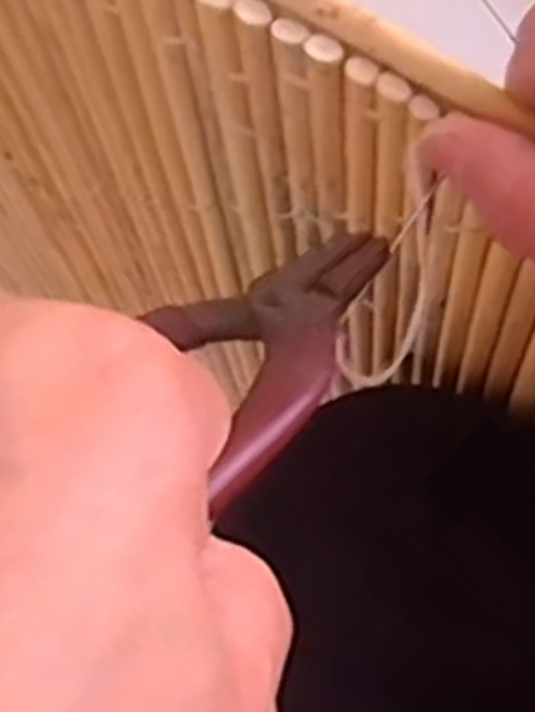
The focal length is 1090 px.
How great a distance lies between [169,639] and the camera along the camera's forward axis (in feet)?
0.36

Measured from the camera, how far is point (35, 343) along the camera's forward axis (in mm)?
120

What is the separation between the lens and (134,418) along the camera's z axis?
0.392 feet

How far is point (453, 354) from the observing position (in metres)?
0.34

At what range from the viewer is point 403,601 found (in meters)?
0.40

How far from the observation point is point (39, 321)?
12.2 cm

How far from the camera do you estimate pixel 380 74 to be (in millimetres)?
223

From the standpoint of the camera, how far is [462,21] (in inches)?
36.25

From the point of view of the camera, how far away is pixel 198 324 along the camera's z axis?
0.666ft
